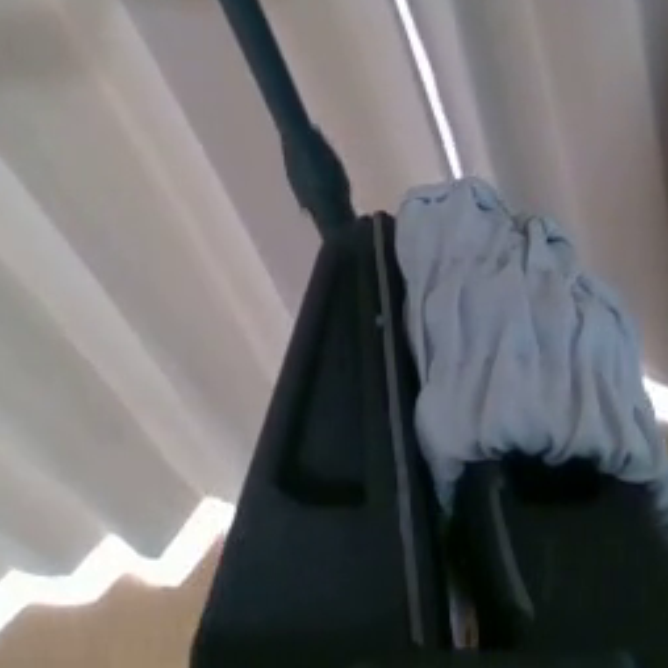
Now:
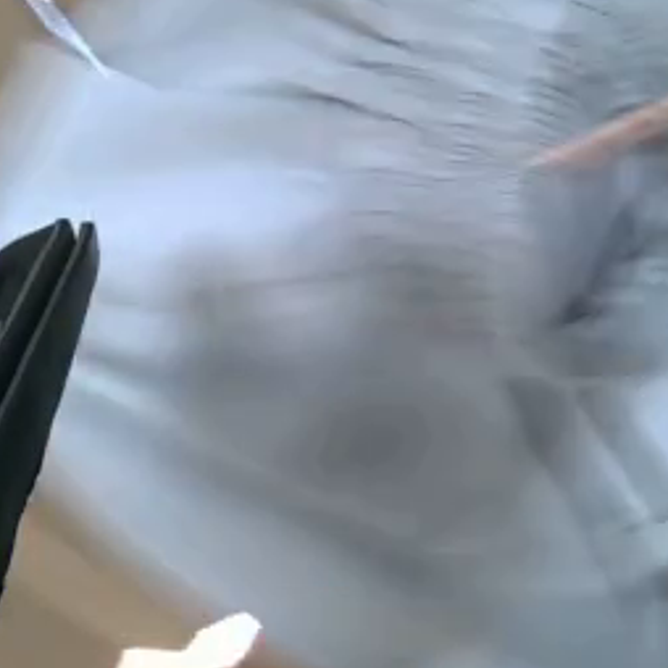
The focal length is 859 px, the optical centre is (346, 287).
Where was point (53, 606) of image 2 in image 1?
[146, 435]
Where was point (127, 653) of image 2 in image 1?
[200, 503]
